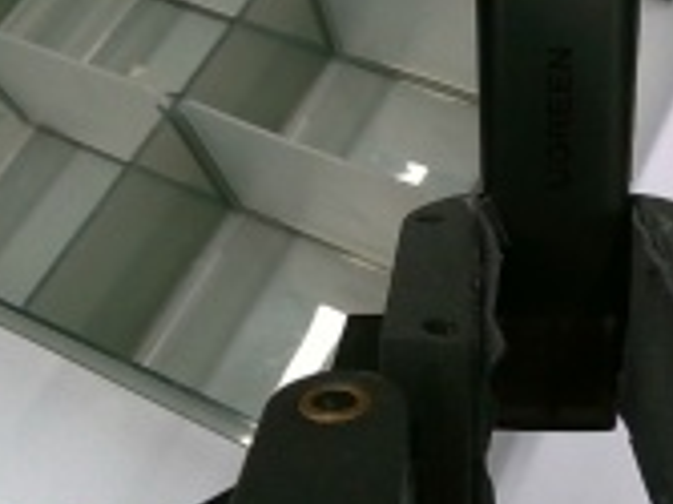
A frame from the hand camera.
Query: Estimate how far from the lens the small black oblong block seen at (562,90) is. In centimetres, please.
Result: 8.7 cm.
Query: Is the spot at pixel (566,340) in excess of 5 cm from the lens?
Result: Yes.
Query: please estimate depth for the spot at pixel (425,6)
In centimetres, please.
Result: 19.1 cm.
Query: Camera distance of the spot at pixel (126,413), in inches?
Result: 7.8 in.
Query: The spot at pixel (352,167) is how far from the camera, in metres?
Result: 0.160 m.
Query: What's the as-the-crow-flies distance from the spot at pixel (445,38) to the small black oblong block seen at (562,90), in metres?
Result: 0.116 m.
